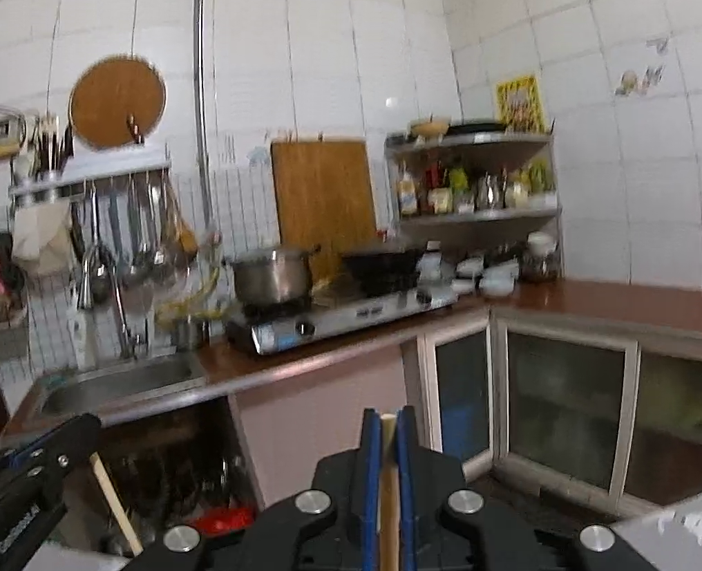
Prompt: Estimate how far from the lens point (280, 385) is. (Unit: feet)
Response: Somewhere near 3.6 ft.

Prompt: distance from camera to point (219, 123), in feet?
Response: Estimated at 4.9 ft.

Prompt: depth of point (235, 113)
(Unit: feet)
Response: Approximately 5.0 ft.

